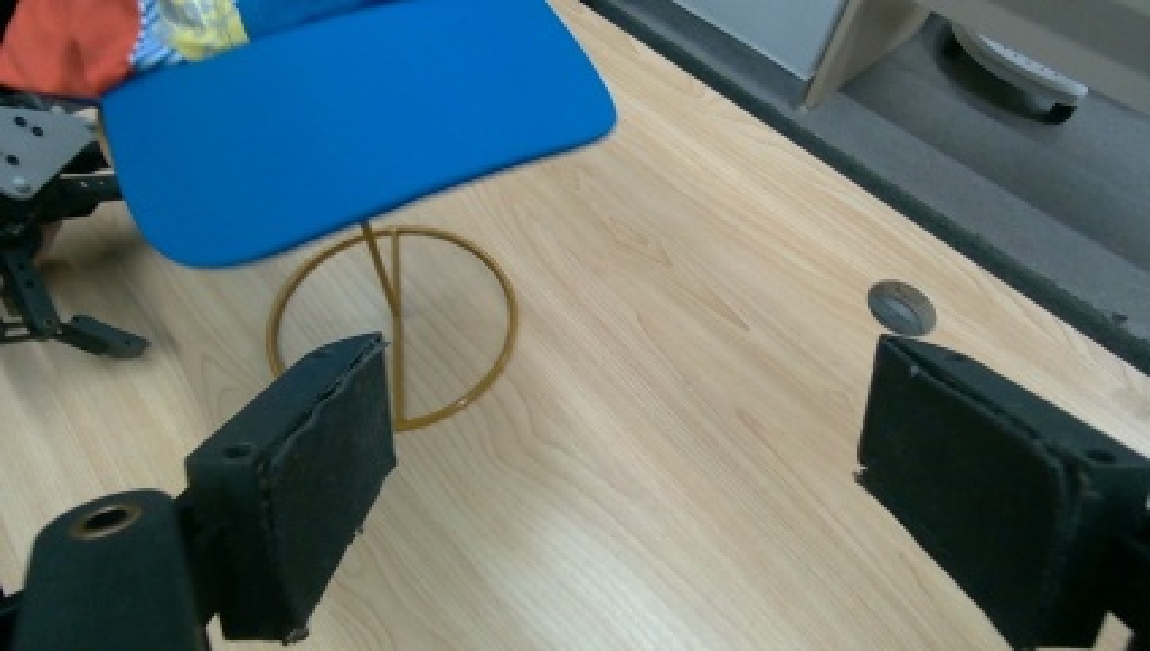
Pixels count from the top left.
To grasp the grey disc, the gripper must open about 1.8in.
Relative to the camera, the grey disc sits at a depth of 16.6in.
